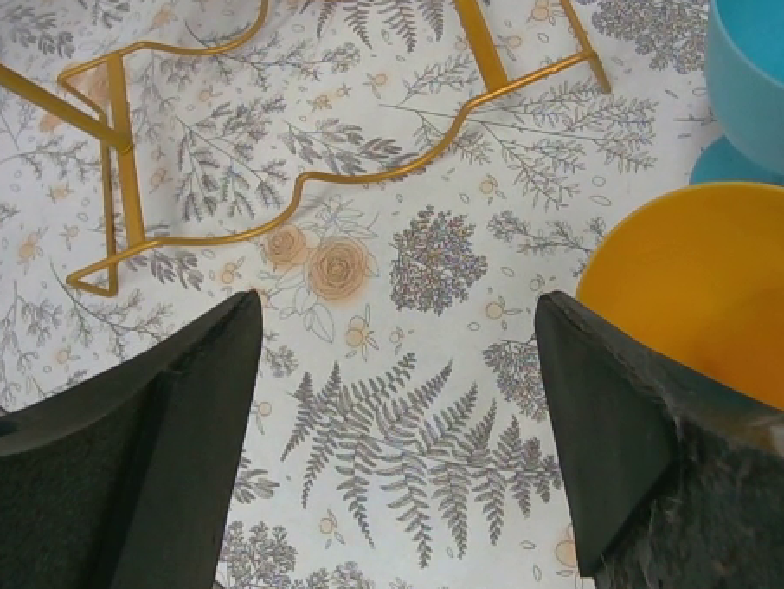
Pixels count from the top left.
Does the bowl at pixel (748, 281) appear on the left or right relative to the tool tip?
Right.
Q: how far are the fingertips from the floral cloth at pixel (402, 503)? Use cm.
23.6 cm.
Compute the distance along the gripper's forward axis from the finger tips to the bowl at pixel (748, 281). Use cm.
3.7 cm.
